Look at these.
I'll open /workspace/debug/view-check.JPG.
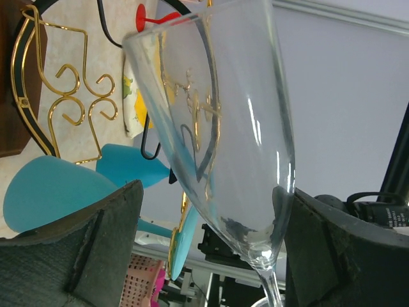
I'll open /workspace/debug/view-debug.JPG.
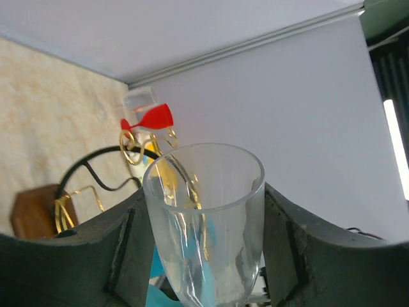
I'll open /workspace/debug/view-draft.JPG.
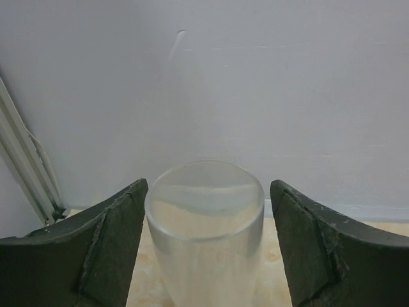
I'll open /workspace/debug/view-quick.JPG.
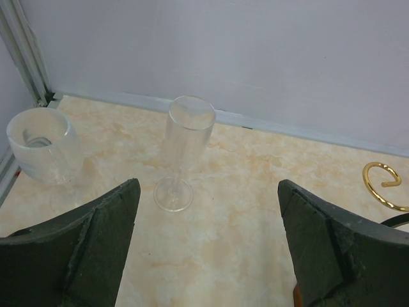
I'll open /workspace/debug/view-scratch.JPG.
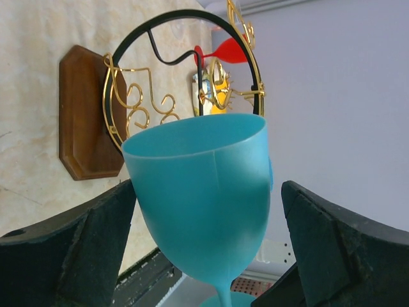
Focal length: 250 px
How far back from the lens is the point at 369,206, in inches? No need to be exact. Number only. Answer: 33
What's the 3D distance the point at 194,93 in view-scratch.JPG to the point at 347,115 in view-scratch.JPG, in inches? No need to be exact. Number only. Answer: 20
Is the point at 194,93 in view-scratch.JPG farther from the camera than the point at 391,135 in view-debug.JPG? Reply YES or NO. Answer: NO
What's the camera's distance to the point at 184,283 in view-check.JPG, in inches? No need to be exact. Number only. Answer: 51
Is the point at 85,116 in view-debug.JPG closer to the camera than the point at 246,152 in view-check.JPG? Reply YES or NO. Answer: NO
